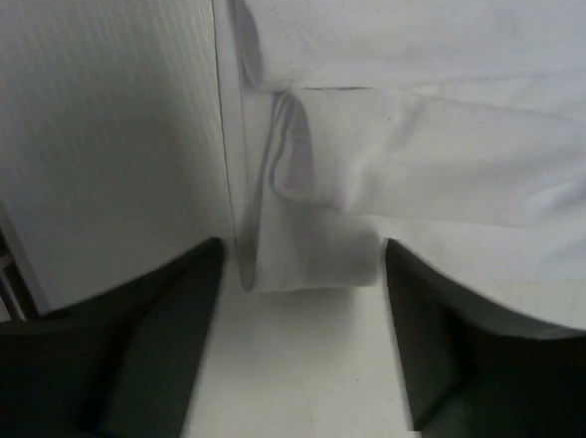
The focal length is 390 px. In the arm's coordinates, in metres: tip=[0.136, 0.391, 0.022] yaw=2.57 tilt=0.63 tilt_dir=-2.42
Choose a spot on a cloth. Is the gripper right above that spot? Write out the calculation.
Cloth: at (330, 23)
Where the gripper would land: (299, 242)
Gap right in the picture ≈ 0.010 m
Gap up in the picture ≈ 0.080 m
Picture right, in the arm's axes = (cos(yaw), sin(yaw)) = (cos(2.57), sin(2.57)) = (-0.841, 0.541)
Picture up, in the arm's axes = (-sin(yaw), cos(yaw)) = (-0.541, -0.841)
Move = gap right · picture right + gap up · picture up = 0.010 · (-0.841, 0.541) + 0.080 · (-0.541, -0.841) = (-0.052, -0.062) m
Target = tip + move = (0.136, 0.391) + (-0.052, -0.062) = (0.084, 0.329) m
Length of the move = √((-0.052)² + (-0.062)²) = 0.081 m
Lined up (within 0.02 m)? 0.081 ≥ 0.02, so no
